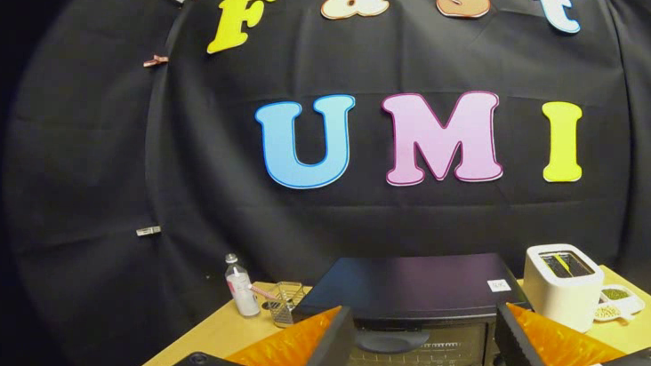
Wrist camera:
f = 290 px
Q1. From the camera's viewpoint, is the bottle near (x=241, y=287) closer in than the white toaster near (x=564, y=284)?
A1. no

Q2. Now determine: pixel (x=570, y=56) or the shut toaster oven near (x=414, y=326), which is farther from the camera?
A2. pixel (x=570, y=56)

Q3. Give me the depth of pixel (x=603, y=139). Give it in cm. Number only.
A3. 63.5

Q4. From the camera, how far is pixel (x=227, y=220)? Give it in cm. Number only.
A4. 90.3

Q5. Please report the distance between the lens and pixel (x=282, y=249). Give it in cm. Number only.
A5. 88.1

